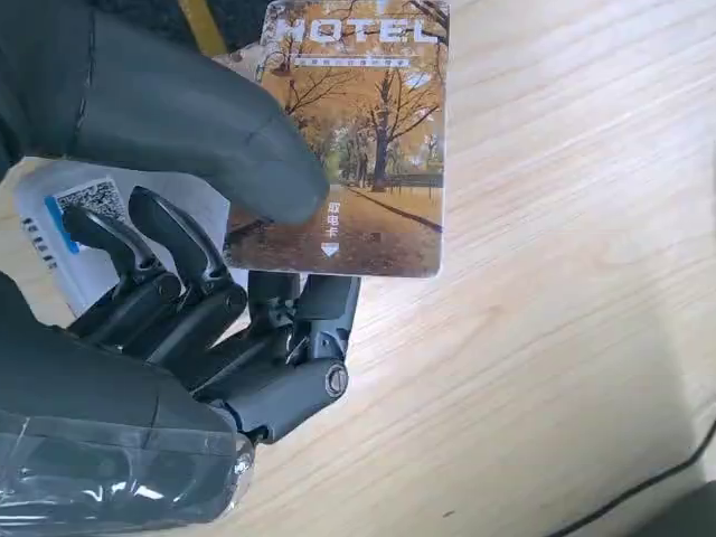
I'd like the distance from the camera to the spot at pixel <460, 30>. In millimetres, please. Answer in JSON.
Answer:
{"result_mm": 230}
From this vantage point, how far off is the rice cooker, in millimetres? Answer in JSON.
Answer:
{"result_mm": null}
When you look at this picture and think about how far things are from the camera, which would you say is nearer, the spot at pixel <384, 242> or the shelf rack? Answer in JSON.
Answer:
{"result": null}
